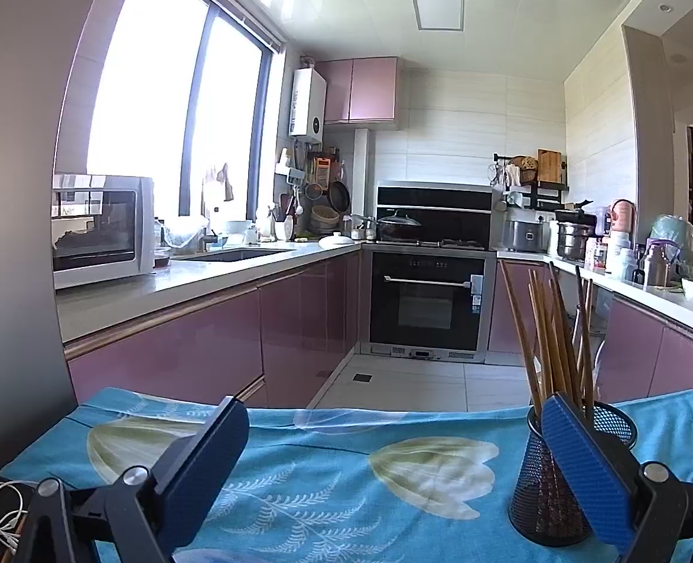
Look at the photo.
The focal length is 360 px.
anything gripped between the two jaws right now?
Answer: No, nothing gripped
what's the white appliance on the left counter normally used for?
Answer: It's a microwave, used for heating food.
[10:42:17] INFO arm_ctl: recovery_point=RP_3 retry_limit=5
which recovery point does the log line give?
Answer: The recovery point is RP_3.
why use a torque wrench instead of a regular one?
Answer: It lets you tighten a fastener to a set torque so it isn't too loose or too tight.
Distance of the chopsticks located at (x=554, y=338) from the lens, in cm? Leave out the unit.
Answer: 26.1
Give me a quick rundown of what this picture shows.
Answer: A kitchen with purple cabinets, a black oven and a bright window, seen over a table with a blue patterned cloth, a black mesh holder of thin sticks and two gripper fingers in front.
